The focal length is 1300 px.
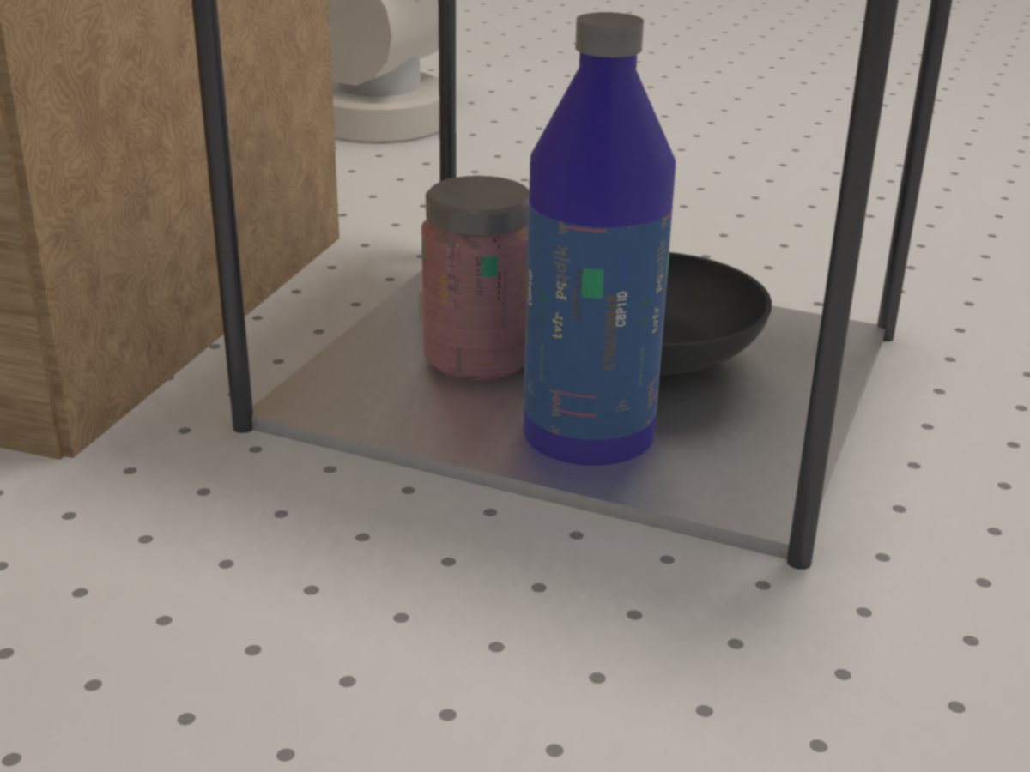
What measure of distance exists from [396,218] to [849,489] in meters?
0.442

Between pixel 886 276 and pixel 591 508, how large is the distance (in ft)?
0.891

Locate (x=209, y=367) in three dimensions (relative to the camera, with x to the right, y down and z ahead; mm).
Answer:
(-176, -11, 749)

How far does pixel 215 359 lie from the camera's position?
75.7 centimetres

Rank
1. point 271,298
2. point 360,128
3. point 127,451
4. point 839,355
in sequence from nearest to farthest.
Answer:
point 839,355
point 127,451
point 271,298
point 360,128

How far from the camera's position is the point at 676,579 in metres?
0.579

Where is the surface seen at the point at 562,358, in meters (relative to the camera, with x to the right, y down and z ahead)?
(0.023, -0.013, 0.623)

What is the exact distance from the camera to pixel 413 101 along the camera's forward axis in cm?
111.2

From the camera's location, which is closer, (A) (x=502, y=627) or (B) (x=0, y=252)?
(A) (x=502, y=627)

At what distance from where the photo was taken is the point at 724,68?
1365 millimetres

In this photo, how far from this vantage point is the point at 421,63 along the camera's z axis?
4.466 feet

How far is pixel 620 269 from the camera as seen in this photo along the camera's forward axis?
597 millimetres

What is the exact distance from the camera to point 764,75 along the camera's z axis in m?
1.344

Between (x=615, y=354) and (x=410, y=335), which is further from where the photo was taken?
(x=410, y=335)

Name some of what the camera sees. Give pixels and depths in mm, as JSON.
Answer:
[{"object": "bottle", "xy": [597, 256], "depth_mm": 593}]

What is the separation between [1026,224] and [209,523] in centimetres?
66.7

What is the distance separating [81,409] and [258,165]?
20.9 centimetres

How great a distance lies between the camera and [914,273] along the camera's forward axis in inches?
35.04
